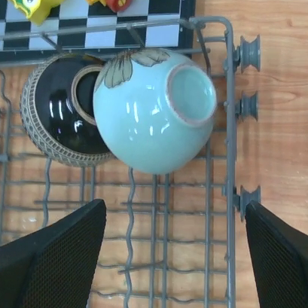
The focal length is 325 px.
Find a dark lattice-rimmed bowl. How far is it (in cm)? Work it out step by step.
Pixel: (52, 114)
Opposite edges: (59, 57), (70, 165)
Span in pixels = sqrt((70 - 59)^2 + (165 - 57)^2) = 109 px
Real span ≈ 9.7 cm
Depth = focal length * real span / span in pixels = 325 * 9.7 / 109 = 28.9 cm
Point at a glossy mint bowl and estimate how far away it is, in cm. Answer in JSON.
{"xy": [154, 110], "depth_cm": 25.0}
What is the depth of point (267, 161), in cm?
33.3
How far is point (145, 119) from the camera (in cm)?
25.4
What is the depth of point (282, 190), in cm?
32.8
